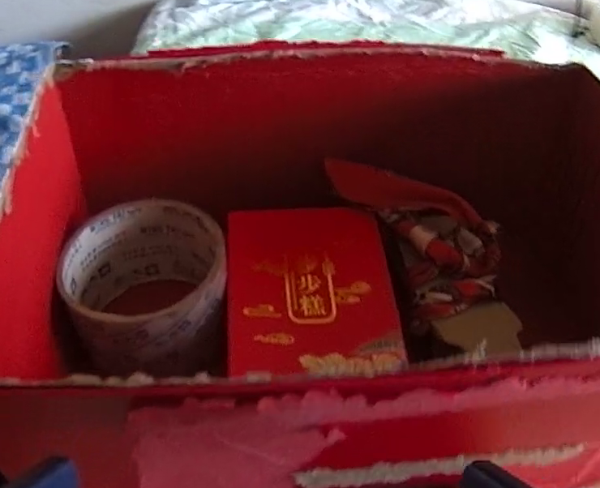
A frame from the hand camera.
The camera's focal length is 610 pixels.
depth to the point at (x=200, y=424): 15.9 centimeters.
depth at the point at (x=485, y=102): 31.3 centimeters.
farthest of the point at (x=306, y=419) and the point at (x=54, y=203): The point at (x=54, y=203).
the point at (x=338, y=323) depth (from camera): 26.9 centimeters.
